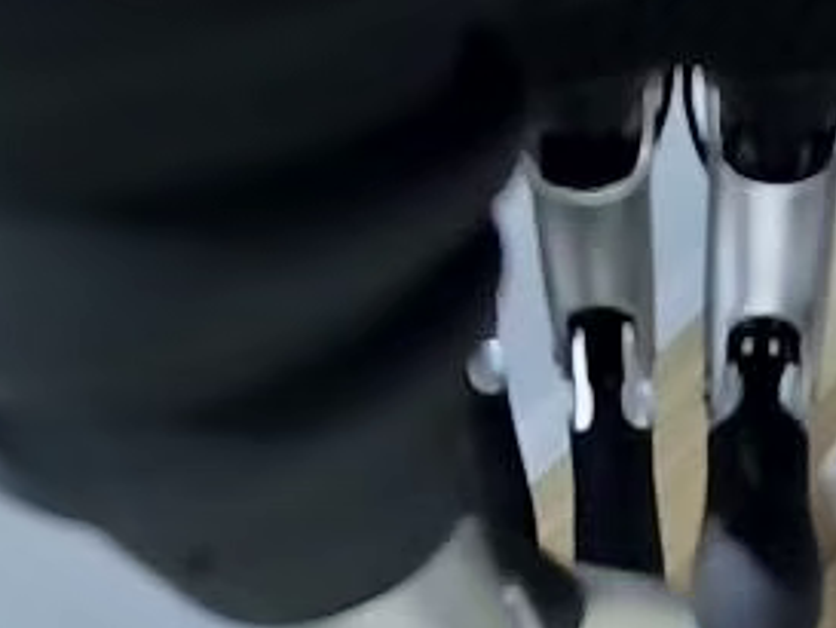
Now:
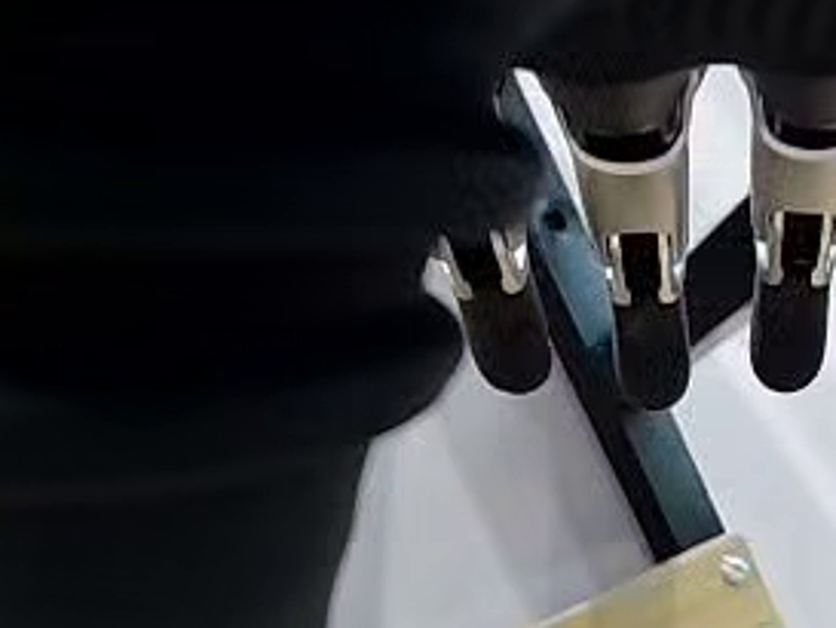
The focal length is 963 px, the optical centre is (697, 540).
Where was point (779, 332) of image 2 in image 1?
moved
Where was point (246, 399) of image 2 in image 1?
on the gripper
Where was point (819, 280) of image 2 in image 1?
moved
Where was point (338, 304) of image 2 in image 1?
on the gripper
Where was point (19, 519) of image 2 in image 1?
on the gripper
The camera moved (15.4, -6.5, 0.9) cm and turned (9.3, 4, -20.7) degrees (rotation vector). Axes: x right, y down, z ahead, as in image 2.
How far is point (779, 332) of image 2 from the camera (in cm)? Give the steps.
Same point in image 1: it moved, so can't triangulate
Depth by eye ~ 17.6 cm
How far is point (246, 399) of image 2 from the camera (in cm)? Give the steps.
Same point in image 1: it moves with the camera, so can't triangulate
Depth by eye ~ 5.0 cm
